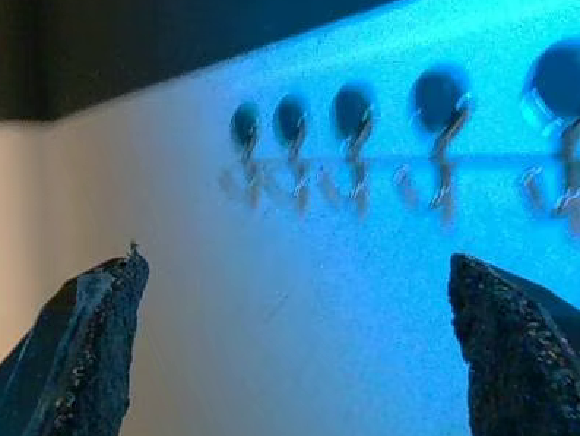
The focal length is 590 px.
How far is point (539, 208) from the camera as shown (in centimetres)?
15.2

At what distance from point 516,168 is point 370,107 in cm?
6.2

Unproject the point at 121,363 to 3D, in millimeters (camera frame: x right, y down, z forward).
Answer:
(-28, 24, 96)

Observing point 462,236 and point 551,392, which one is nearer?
point 551,392

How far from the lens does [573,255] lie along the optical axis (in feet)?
0.478

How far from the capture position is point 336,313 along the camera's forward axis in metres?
0.225

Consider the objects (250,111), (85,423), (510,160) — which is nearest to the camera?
(85,423)

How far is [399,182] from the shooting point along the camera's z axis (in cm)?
19.4

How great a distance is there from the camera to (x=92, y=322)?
83 millimetres

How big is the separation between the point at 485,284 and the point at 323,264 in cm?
13.0

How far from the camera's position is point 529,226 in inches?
6.08

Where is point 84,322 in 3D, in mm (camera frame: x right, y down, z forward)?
(-30, 15, 83)

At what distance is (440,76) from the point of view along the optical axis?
0.581 feet

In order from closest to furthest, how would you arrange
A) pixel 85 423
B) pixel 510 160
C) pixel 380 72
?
pixel 85 423 → pixel 510 160 → pixel 380 72

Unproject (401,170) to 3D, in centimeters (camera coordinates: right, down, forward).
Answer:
(3.5, -1.5, 19.3)

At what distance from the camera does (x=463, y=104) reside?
6.71 inches

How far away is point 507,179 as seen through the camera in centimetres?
15.9

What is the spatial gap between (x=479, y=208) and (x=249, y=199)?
133 mm

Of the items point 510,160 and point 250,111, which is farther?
point 250,111

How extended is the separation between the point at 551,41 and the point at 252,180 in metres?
0.155

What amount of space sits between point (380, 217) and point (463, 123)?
0.149 ft

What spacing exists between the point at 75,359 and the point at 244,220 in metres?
0.208

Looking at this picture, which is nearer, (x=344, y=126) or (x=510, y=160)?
(x=510, y=160)
